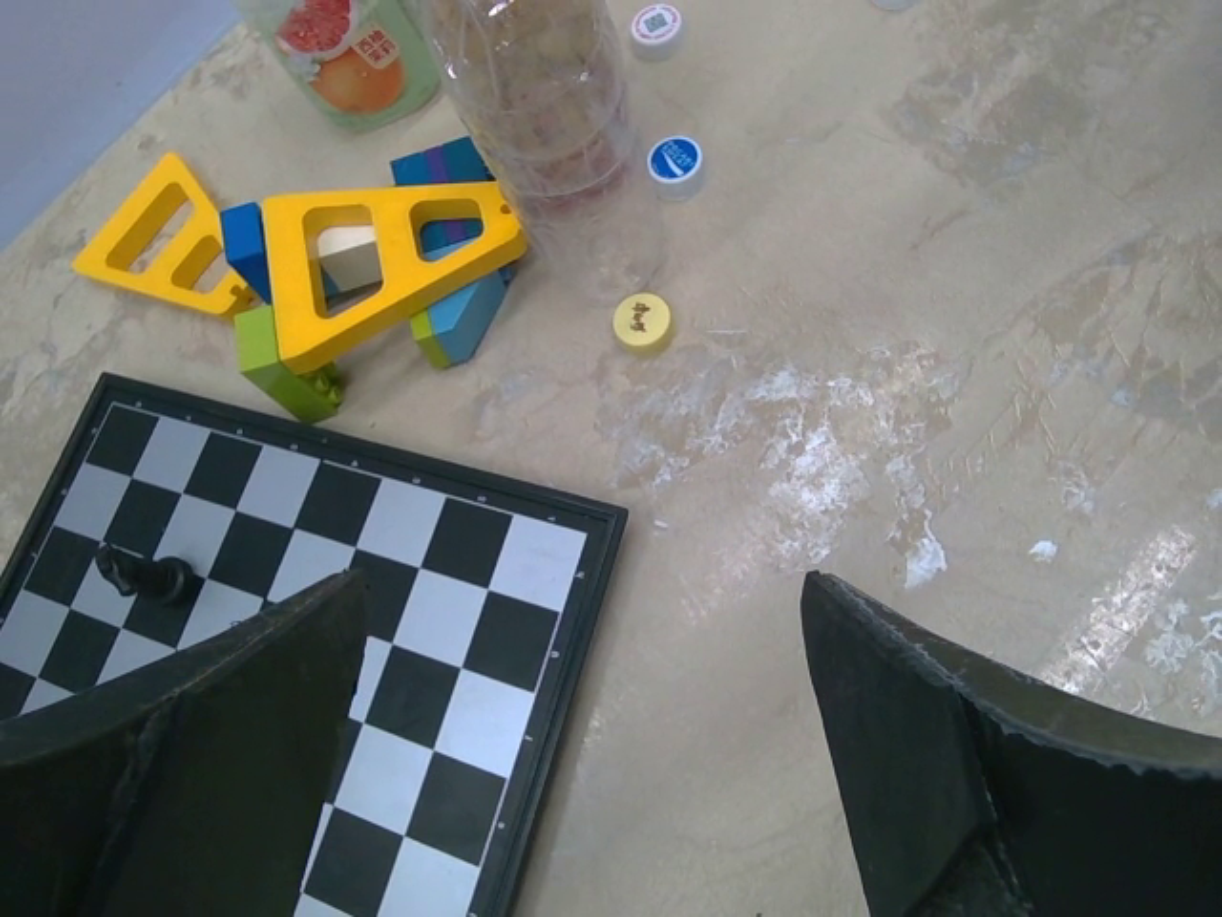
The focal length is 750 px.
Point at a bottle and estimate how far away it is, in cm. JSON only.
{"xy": [531, 67], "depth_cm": 23.6}
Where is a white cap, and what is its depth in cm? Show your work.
Pixel: (655, 29)
Edges: (631, 32), (680, 32)
Size in pixels = 680 - 631 = 49 px
True size ≈ 2.8 cm
Distance = focal length × true size / size in pixels = 750 × 2.8 / 49 = 42.9 cm
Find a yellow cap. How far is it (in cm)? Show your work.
Pixel: (642, 323)
Edges: (613, 324), (673, 324)
Size in pixels = 673 - 613 = 60 px
True size ≈ 2.9 cm
Distance = focal length × true size / size in pixels = 750 × 2.9 / 60 = 36.2 cm
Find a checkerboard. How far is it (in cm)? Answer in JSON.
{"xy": [485, 568], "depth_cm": 33.3}
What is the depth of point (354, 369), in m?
0.404
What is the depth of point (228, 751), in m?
0.094
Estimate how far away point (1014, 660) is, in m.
0.298
